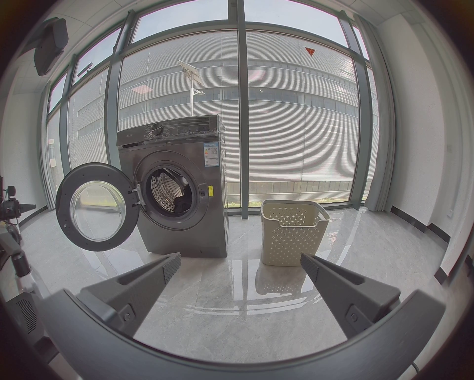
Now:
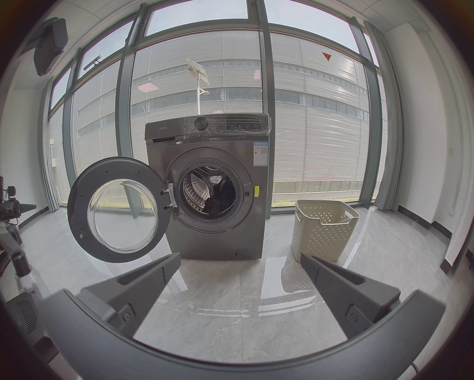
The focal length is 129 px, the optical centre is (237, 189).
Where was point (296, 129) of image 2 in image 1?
[274, 127]
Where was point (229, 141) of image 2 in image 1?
[181, 144]
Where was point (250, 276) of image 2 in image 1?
[213, 274]
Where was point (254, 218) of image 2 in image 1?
[211, 217]
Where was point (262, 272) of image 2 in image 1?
[225, 271]
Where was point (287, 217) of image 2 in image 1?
hidden
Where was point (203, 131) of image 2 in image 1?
[159, 136]
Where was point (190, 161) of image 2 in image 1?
[152, 164]
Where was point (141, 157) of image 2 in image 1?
hidden
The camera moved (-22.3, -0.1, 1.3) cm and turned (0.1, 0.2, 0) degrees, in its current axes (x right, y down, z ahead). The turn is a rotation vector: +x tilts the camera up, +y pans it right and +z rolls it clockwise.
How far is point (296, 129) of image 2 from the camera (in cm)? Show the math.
Match in image 1: (274, 127)
Lens distortion: too large to triangulate
Estimated depth ≈ 106.7 cm
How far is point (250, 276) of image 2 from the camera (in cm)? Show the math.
Match in image 1: (213, 274)
Lens distortion: too large to triangulate
Estimated depth ≈ 65.1 cm
